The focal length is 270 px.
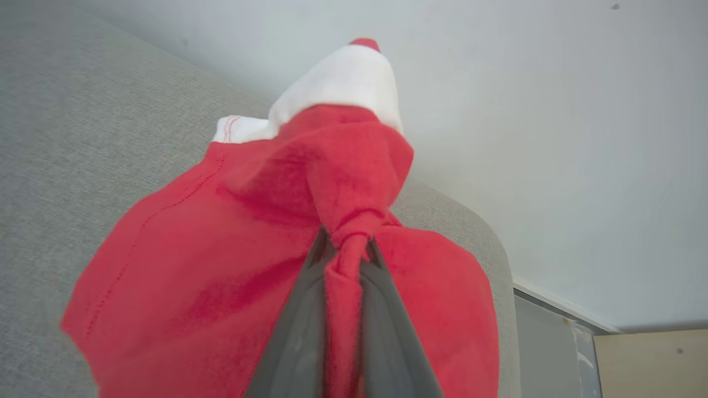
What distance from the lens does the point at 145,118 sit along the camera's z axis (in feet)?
0.692

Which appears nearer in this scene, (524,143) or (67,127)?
(67,127)

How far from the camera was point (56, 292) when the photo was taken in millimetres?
144

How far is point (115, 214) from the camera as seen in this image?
17.2 cm

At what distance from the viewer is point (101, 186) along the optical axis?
0.576ft

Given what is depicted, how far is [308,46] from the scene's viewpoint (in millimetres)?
346

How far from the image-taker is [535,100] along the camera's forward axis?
0.336 m

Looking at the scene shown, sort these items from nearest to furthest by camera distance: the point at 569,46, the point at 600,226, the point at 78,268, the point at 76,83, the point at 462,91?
the point at 78,268, the point at 76,83, the point at 569,46, the point at 462,91, the point at 600,226

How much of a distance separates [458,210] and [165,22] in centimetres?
46.6

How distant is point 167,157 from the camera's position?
0.204 metres

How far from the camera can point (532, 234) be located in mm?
535

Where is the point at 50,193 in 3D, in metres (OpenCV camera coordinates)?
(-0.191, -0.016, 0.161)

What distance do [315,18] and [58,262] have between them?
33.6 cm

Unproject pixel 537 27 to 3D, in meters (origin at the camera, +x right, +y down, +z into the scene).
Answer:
(0.190, -0.200, 0.276)

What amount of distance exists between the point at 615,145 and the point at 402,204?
0.312m

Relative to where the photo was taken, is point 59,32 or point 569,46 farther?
point 569,46

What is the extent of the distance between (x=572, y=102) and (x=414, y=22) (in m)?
0.216

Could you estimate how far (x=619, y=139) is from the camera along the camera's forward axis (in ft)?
1.127

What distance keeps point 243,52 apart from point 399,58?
0.215 metres

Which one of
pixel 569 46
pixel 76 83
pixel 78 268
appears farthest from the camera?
pixel 569 46

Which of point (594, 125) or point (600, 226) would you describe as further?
point (600, 226)

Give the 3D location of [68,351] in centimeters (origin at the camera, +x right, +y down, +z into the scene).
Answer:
(-15.3, 7.1, 13.6)

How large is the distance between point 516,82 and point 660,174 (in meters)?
0.259
